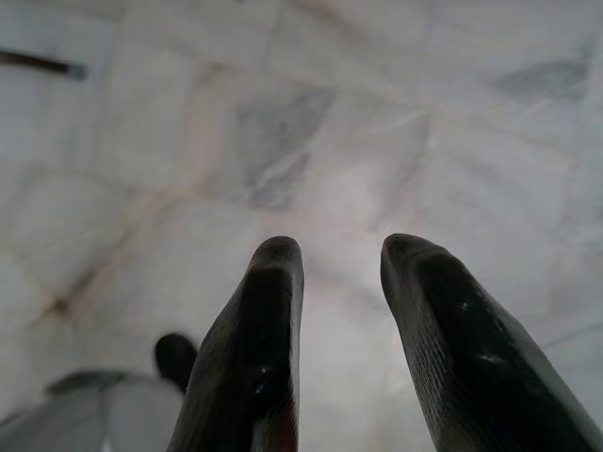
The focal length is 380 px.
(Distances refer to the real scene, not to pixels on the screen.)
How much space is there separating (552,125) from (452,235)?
0.355 meters

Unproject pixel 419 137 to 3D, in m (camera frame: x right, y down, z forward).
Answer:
(0.240, -0.173, 0.777)

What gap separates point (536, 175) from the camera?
80.4cm

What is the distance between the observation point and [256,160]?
2.357 feet

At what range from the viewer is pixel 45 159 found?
75.3 cm

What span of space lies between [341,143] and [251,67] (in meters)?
0.253

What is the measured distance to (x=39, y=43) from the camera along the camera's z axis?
0.807 m

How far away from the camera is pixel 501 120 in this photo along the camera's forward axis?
81.3cm

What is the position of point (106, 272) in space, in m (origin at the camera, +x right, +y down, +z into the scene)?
(-0.346, 0.089, 0.668)

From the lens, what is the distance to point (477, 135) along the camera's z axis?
2.628ft

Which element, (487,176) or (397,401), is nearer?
(397,401)

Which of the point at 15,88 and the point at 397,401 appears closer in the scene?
the point at 397,401

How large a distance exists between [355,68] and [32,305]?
75.7cm

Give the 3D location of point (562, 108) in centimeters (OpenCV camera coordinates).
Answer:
(56.8, -24.9, 82.8)

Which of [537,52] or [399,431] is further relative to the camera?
[537,52]

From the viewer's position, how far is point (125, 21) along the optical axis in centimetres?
82.1

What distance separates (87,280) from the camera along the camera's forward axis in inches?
26.12

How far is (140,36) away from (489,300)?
0.936 meters

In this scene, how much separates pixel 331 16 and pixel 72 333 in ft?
2.636

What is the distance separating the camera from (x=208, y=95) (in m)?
0.774

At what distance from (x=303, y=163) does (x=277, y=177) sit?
0.189 feet
